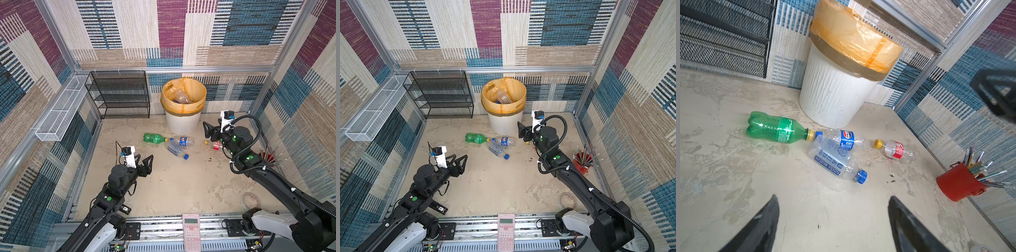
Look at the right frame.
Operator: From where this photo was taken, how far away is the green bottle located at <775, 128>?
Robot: Approximately 31.7 centimeters
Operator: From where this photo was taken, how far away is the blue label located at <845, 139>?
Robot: Approximately 41.3 centimeters
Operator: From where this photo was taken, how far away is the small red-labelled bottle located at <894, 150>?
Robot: Approximately 51.3 centimeters
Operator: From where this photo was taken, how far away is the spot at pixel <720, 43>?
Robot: Approximately 37.7 centimeters
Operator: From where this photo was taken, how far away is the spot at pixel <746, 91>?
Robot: Approximately 42.0 centimeters
